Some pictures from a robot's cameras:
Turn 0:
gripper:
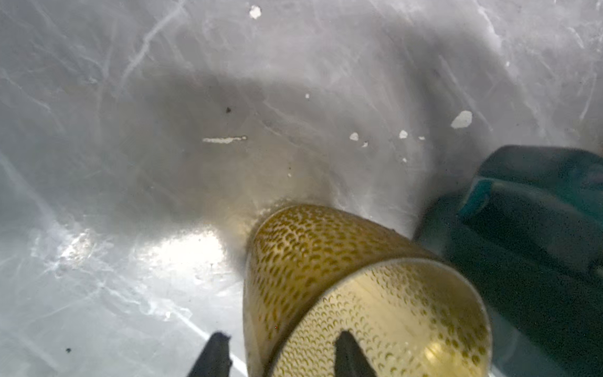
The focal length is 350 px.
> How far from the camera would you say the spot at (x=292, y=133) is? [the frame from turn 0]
approximately 15.9 cm
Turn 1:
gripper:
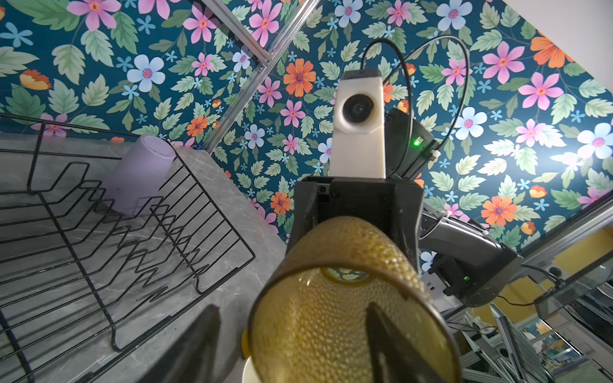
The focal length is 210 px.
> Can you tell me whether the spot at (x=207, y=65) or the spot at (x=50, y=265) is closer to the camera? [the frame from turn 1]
the spot at (x=50, y=265)
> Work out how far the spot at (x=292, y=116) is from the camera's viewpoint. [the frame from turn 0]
approximately 15.7 cm
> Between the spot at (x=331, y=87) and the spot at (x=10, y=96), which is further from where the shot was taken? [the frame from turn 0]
the spot at (x=331, y=87)
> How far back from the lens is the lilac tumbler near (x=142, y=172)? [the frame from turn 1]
approximately 37.5 cm
